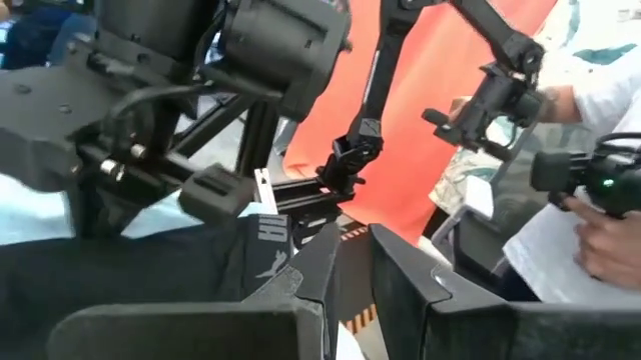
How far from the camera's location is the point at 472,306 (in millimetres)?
55

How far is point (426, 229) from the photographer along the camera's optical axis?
1.657 m

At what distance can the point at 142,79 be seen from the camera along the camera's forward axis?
0.175 meters

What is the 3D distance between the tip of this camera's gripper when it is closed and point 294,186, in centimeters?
46.6

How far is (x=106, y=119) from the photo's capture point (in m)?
0.156

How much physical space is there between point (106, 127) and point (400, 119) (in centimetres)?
138.4

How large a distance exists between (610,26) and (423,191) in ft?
2.902

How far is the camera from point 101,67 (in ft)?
0.569

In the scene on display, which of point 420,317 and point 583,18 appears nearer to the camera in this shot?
point 420,317

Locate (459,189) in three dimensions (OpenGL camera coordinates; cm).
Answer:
(60.9, -2.9, -145.1)

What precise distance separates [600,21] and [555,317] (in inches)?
57.05

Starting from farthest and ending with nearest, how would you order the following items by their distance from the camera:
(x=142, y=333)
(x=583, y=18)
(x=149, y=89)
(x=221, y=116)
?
(x=583, y=18)
(x=221, y=116)
(x=149, y=89)
(x=142, y=333)

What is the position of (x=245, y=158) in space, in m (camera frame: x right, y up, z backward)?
(-0.109, 0.035, -0.456)

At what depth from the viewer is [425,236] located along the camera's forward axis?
1.670 metres

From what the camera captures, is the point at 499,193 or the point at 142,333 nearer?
the point at 142,333

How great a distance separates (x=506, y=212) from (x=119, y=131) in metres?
1.183

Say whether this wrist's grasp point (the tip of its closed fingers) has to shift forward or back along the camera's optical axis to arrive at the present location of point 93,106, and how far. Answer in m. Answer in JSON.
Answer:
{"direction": "forward", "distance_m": 0.052}

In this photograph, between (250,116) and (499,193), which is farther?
(499,193)

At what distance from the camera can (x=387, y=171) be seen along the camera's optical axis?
5.113 feet

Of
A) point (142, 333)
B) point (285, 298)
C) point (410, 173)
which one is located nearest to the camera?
point (142, 333)

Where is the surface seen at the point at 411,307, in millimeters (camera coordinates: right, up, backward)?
(18, -26, -67)

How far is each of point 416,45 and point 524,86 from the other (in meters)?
0.953

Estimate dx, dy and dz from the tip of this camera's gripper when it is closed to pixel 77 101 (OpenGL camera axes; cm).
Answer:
(-13.2, 6.0, -5.0)

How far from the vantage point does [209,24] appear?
18.5 cm

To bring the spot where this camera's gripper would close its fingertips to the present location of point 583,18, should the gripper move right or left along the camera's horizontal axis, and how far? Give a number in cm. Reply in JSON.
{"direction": "right", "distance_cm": 86.3}

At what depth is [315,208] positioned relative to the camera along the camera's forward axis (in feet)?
1.913

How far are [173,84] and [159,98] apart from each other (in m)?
0.013
